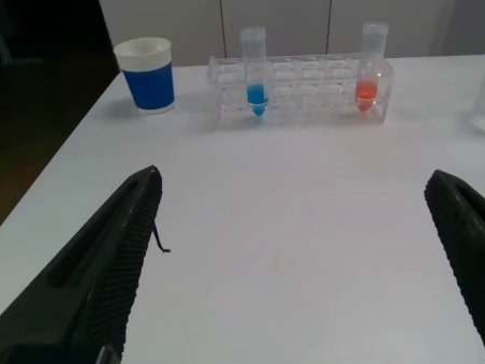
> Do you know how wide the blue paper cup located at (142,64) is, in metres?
0.064 m
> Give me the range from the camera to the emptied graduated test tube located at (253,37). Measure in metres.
0.427 m
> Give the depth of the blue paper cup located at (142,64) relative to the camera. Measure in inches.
18.2 in
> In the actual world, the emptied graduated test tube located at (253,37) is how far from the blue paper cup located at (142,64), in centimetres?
15.6 cm
